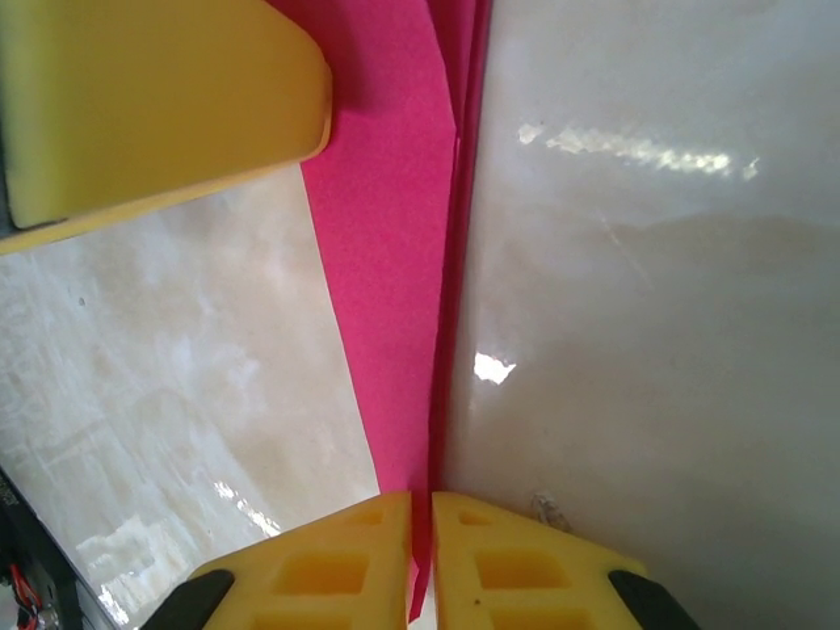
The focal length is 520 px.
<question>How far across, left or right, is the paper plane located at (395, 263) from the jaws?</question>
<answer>Left by 5 mm.</answer>
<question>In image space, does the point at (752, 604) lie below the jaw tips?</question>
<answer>Yes.</answer>
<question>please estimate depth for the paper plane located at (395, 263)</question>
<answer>83 mm.</answer>
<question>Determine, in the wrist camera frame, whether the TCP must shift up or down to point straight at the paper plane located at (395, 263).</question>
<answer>Up.</answer>
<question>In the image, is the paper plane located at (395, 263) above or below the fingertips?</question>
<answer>Above.</answer>
